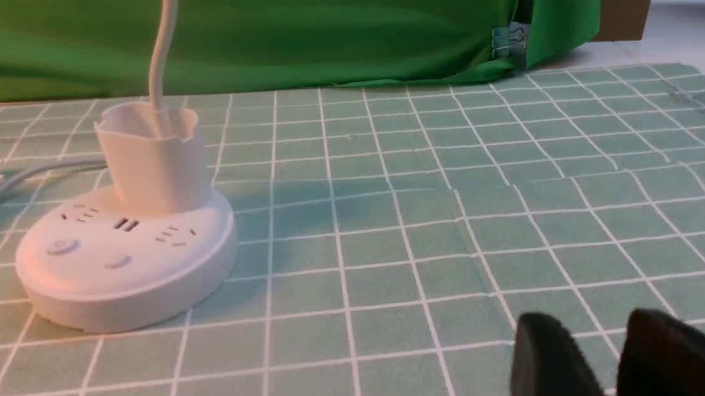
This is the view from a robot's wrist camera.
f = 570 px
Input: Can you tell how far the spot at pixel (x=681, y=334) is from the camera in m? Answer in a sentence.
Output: The picture puts the spot at pixel (x=681, y=334) at a depth of 0.103 m.
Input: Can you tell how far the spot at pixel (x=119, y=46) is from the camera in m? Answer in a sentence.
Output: The picture puts the spot at pixel (x=119, y=46) at a depth of 0.612 m.
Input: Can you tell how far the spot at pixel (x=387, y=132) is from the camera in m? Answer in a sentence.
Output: The picture puts the spot at pixel (x=387, y=132) at a depth of 0.548 m.
